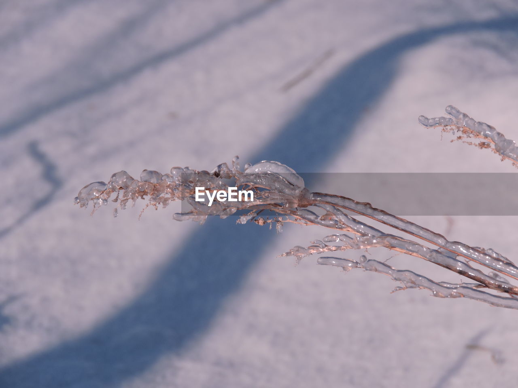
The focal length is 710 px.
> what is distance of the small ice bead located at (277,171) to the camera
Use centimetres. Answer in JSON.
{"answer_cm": 24.6}
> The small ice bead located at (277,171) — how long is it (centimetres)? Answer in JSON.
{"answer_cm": 1.9}
